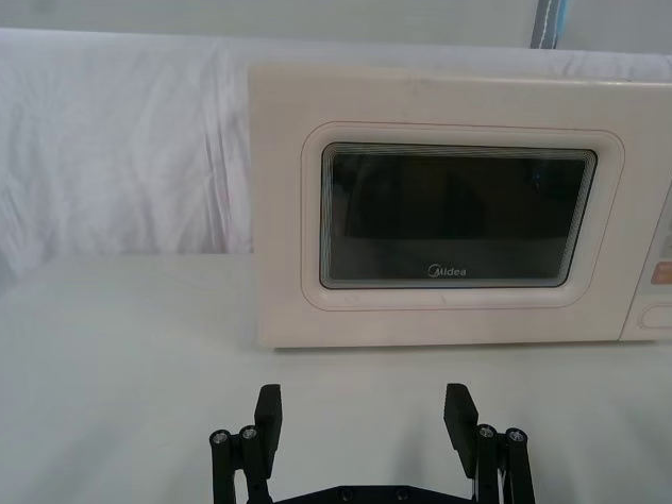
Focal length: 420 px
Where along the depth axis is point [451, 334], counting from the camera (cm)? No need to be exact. 39 cm
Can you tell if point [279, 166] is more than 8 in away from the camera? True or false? true
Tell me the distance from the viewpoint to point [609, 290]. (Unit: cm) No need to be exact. 39 cm
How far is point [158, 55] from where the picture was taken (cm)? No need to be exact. 59 cm
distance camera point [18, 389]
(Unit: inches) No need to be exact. 14 in
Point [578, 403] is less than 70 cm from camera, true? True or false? true
